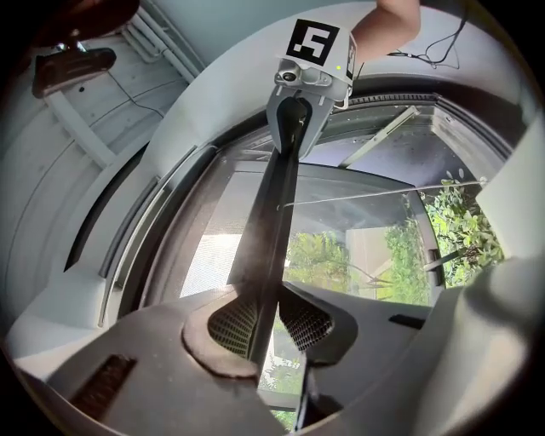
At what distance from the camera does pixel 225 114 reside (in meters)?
0.37

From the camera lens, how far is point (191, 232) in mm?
317

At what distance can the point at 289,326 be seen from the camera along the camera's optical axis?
3.23 inches

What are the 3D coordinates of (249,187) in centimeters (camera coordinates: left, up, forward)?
(7.6, 10.8, 44.6)

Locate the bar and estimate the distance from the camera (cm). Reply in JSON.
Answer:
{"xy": [277, 222], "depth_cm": 12.6}

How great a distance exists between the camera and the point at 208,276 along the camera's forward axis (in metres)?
0.29

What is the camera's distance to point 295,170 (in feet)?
0.55

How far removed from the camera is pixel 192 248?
314mm

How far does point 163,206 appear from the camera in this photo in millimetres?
293

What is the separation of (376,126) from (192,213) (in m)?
0.61

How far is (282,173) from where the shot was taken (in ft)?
0.51

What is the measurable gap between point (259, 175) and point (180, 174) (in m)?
0.54

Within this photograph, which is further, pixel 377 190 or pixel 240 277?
pixel 377 190

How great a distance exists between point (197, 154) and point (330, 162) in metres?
0.56

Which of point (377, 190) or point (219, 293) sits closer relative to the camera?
point (219, 293)

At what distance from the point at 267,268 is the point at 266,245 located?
0.82 inches

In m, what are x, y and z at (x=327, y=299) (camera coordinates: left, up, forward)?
(-0.032, -0.046, 0.062)

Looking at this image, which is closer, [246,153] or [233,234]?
[233,234]
